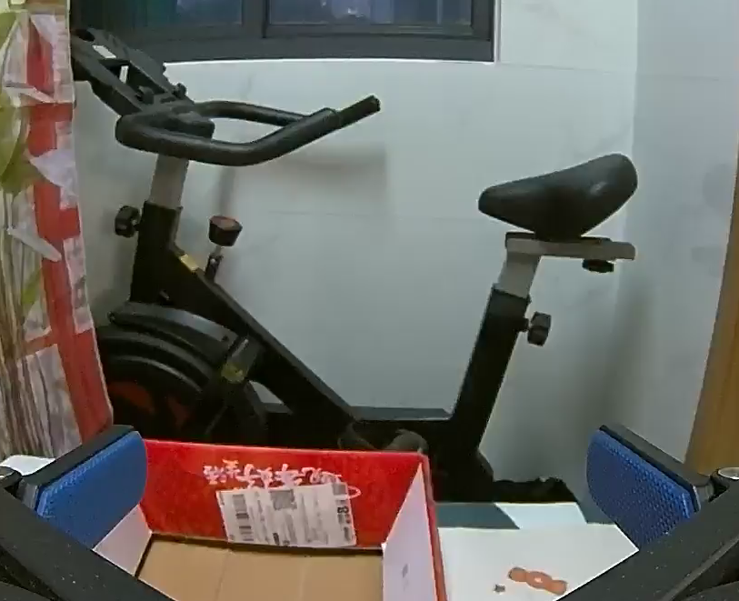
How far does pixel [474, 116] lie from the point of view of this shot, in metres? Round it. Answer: 1.25
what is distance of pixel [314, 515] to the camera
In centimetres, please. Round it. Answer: 65
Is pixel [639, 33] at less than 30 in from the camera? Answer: no
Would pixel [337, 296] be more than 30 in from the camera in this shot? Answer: yes
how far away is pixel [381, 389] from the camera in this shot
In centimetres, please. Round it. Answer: 143
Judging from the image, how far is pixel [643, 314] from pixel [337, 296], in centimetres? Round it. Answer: 60
